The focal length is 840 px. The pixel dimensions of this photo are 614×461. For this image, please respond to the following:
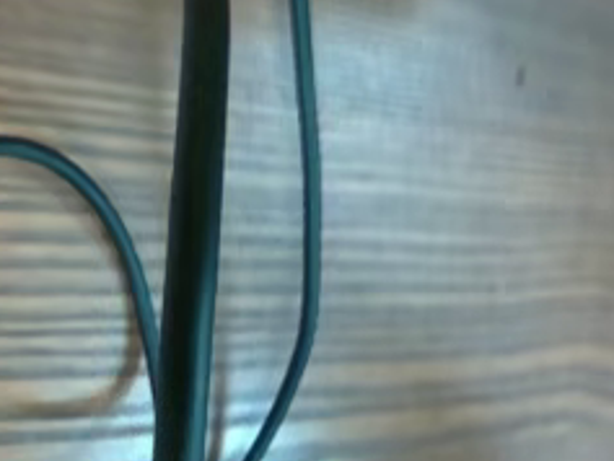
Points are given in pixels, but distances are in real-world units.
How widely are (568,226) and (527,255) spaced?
0.03m

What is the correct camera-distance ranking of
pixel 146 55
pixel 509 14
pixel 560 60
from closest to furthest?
1. pixel 146 55
2. pixel 509 14
3. pixel 560 60

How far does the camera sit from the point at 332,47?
29.4 centimetres

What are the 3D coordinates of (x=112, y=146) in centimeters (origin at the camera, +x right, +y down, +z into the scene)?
(-6.0, -2.6, 25.2)

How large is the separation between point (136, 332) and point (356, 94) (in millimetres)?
114

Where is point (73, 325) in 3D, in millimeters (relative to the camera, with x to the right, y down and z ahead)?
(-74, 30, 259)

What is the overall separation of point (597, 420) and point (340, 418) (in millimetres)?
178

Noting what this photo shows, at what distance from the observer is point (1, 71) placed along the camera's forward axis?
0.742 ft

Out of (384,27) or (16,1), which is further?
(384,27)

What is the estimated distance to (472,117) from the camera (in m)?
0.34

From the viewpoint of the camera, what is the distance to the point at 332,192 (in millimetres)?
310

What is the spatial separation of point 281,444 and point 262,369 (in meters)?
0.04

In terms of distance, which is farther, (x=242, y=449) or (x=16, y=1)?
(x=242, y=449)

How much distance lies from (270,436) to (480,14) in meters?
0.18

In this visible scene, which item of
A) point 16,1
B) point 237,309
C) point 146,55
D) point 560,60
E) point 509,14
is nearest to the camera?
point 16,1

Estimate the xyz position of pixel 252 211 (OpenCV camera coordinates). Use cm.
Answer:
(-2.0, -0.6, 29.0)

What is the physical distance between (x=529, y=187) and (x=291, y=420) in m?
0.14

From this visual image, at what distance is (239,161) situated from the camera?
28.2 cm

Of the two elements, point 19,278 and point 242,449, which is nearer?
point 19,278

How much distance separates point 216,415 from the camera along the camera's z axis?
0.30 metres

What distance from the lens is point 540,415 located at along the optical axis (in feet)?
1.40

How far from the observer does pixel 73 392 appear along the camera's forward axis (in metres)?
0.27

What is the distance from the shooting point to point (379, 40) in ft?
1.00
